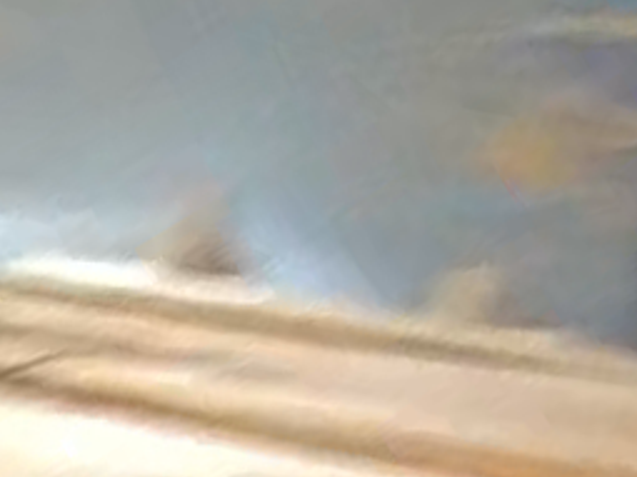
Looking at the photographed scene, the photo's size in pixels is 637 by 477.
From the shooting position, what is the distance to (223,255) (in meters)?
0.934

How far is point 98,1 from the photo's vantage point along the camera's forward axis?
4.485 feet

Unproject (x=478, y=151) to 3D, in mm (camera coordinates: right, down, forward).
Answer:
(116, -63, 1167)

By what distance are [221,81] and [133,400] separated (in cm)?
61.4

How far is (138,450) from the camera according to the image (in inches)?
28.72

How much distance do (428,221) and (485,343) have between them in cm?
47.2

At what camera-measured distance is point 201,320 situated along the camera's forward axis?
770 mm

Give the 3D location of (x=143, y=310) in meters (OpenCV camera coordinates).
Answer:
(-0.086, 0.035, 0.773)

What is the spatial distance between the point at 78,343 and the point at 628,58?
64.6 centimetres

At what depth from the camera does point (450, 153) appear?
1.188 metres

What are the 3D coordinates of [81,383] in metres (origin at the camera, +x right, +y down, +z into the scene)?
(-0.114, 0.069, 0.754)

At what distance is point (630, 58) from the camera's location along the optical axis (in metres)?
1.265

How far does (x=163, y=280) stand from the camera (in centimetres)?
78.7

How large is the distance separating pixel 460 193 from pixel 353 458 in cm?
49.7

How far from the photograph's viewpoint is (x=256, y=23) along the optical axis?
128.9 centimetres

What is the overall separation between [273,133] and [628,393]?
631 mm

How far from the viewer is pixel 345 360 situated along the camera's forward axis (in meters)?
0.755
